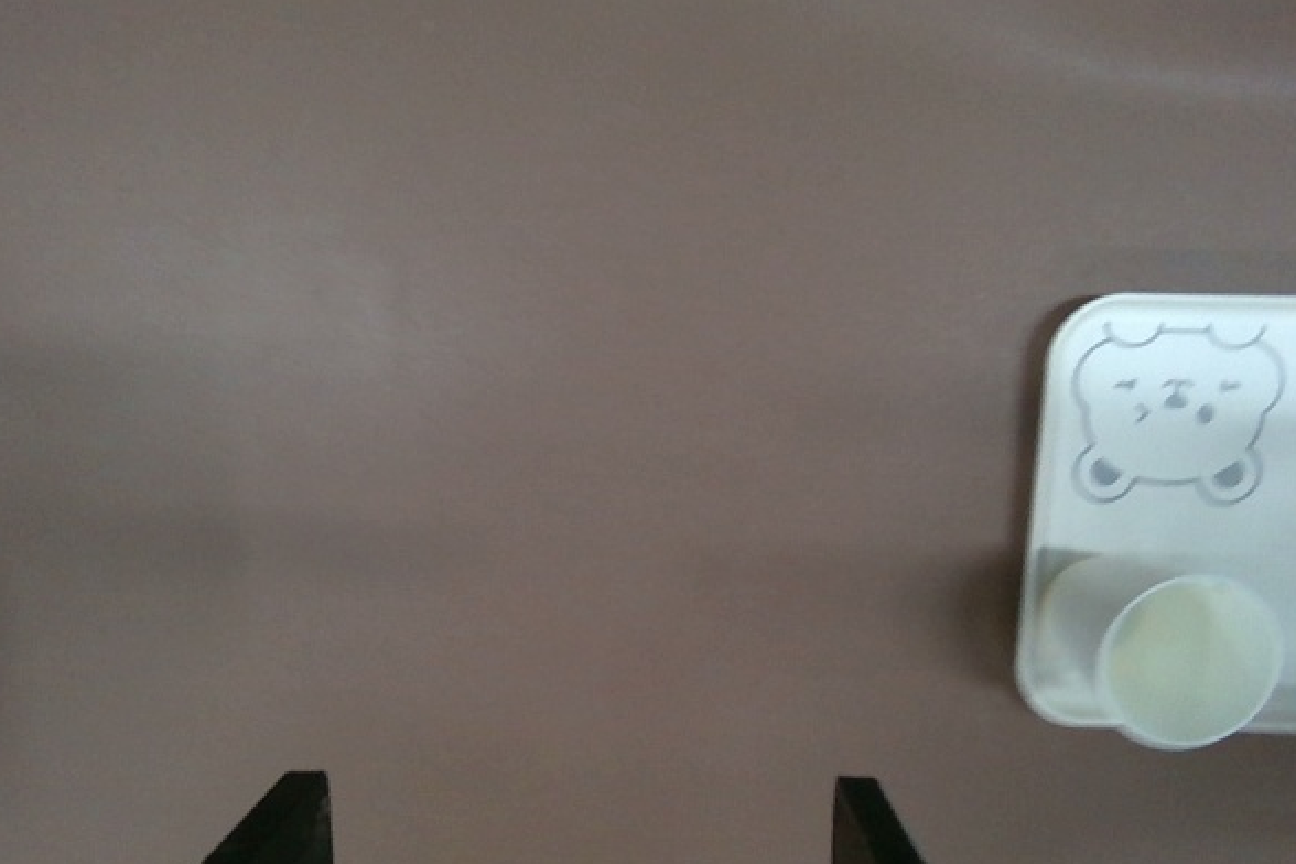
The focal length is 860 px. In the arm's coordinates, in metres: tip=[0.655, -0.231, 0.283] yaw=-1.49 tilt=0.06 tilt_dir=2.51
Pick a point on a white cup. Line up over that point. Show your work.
White cup: pixel (1180, 653)
Spot straight below the gripper: (635, 545)
Offset right in the picture ≈ 0.247 m
Offset up in the picture ≈ -0.041 m
Picture right, in the arm's axes = (cos(yaw), sin(yaw)) = (cos(-1.49), sin(-1.49)) = (0.081, -0.997)
Picture up, in the arm's axes = (-sin(yaw), cos(yaw)) = (0.997, 0.081)
Move = offset right × picture right + offset up × picture up = 0.247 × (0.081, -0.997) + (-0.041) × (0.997, 0.081) = (-0.021, -0.250) m
New position = tip + move = (0.655, -0.231) + (-0.021, -0.250) = (0.634, -0.481) m
Distance to move = √((-0.021)² + (-0.250)²) = 0.251 m
Lined up before moving (within 0.02 m)? 0.251 ≥ 0.02, so no
